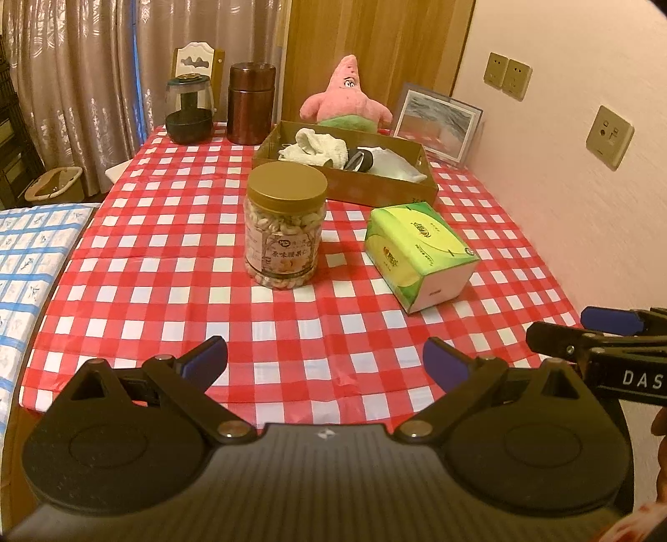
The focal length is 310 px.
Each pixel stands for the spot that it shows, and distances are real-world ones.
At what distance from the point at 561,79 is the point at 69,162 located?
2.423m

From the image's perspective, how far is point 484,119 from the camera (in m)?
0.671

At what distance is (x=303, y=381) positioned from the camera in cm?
30.9

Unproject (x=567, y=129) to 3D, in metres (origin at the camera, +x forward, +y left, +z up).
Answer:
(0.416, -0.461, 0.256)

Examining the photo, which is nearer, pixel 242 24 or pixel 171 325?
pixel 171 325

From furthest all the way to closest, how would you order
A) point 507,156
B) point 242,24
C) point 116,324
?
point 242,24 > point 507,156 > point 116,324

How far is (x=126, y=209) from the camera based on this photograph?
46.9cm

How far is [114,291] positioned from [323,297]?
0.938 feet

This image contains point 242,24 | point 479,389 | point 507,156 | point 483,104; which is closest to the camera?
point 479,389

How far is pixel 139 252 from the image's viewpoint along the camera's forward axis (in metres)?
0.406

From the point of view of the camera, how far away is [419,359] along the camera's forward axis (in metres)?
0.342

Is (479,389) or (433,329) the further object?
(433,329)

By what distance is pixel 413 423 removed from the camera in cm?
6.1

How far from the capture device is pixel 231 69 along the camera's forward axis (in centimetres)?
58.1

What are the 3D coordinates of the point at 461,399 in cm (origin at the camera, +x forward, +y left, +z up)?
(6.9, -3.5, -3.5)

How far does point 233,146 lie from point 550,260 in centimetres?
74.1

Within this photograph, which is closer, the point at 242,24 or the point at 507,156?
the point at 507,156

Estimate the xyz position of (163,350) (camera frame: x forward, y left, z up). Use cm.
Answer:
(30.7, 18.2, -9.7)

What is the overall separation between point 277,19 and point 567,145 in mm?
1449

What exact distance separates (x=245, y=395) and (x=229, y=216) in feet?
1.003

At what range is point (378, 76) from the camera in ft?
2.451

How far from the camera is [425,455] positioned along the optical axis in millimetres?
51

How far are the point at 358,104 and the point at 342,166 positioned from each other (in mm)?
232
